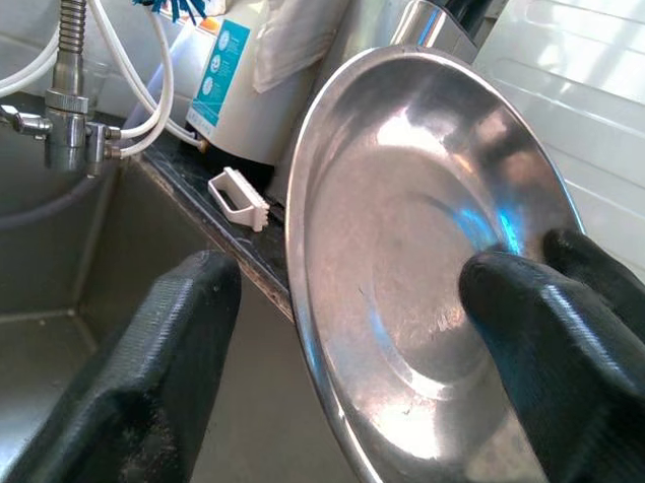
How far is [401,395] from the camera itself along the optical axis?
13.9cm

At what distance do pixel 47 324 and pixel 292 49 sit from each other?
0.395 m

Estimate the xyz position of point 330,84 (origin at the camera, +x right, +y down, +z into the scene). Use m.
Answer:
(0.002, -0.048, 0.121)

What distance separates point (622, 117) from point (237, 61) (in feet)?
1.413

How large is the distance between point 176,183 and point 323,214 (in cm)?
26.3

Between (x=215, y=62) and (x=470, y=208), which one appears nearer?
(x=470, y=208)

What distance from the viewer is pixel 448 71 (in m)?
0.167

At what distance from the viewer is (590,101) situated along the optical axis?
0.472 meters

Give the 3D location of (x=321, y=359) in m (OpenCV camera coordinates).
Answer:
(0.000, 0.026, 0.088)

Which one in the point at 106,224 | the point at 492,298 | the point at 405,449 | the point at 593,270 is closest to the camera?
the point at 492,298

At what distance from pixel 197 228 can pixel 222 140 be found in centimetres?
12.1

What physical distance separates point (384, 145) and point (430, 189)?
0.103 ft

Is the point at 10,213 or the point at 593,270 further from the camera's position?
the point at 10,213

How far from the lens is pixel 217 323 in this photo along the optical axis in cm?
8.2

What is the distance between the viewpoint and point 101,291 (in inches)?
16.81

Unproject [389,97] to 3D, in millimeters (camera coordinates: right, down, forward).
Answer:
(27, -58, 160)

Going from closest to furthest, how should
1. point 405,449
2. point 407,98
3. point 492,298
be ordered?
point 492,298 < point 405,449 < point 407,98

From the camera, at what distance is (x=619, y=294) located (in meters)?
0.180

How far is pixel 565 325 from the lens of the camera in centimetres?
6.7

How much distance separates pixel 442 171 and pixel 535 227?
2.39 inches

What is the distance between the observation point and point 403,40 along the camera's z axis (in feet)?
1.130

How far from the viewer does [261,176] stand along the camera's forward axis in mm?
449

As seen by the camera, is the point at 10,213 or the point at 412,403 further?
the point at 10,213
